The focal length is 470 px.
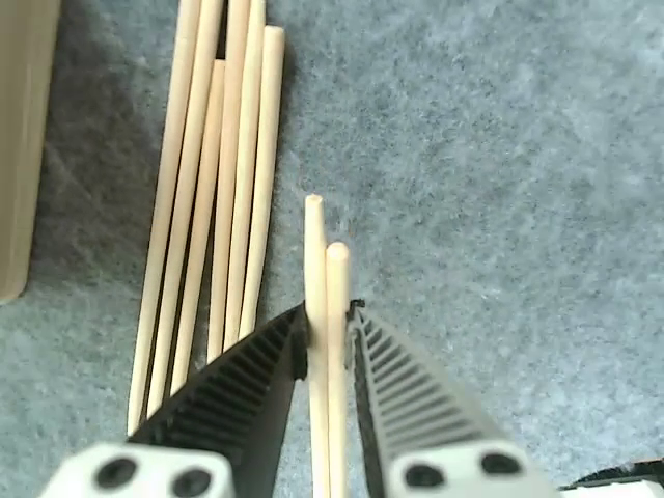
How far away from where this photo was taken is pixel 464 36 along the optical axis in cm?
13.4

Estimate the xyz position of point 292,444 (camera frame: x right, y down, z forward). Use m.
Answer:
(-0.019, 0.092, 0.219)

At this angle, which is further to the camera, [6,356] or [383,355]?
[6,356]

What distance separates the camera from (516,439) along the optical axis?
0.692ft

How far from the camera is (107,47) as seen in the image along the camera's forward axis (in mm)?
139

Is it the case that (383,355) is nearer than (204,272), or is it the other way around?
(383,355)

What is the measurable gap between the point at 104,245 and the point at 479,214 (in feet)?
0.44

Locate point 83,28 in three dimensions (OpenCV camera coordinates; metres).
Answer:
(-0.072, -0.064, 0.136)

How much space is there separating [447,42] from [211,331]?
133 millimetres

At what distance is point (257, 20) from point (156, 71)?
35 mm

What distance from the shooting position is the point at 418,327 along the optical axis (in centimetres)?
18.4

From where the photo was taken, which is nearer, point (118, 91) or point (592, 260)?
point (118, 91)

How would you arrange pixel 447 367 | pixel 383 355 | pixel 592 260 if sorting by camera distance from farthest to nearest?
pixel 447 367 > pixel 592 260 > pixel 383 355

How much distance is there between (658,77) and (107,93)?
0.545 feet

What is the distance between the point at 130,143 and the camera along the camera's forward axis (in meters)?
0.15

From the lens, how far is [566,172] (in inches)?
6.02

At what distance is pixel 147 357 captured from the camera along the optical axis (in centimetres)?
19.3

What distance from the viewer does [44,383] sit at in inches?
8.09

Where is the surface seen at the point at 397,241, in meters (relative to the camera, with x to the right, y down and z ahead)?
(0.023, -0.002, 0.166)

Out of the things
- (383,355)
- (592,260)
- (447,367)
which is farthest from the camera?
(447,367)

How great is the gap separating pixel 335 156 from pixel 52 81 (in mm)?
90

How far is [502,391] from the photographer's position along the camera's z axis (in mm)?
198

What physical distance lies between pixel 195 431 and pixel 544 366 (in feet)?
0.50
